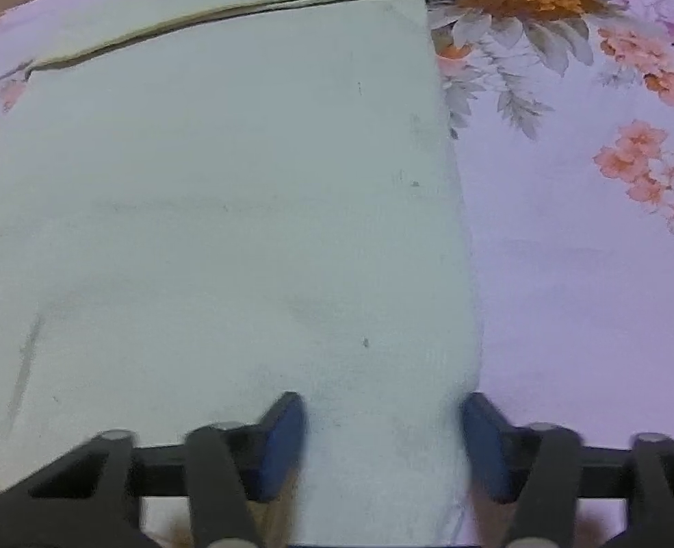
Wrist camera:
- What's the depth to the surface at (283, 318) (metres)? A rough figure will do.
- 0.19 metres.
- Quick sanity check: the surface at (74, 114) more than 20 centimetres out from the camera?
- Yes.
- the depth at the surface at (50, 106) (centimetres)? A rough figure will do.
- 36 centimetres.
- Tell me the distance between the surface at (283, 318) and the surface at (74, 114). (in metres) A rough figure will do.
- 0.28 metres.
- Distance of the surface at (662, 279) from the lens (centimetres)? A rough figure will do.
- 17 centimetres.
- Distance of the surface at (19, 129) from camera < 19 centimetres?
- No.
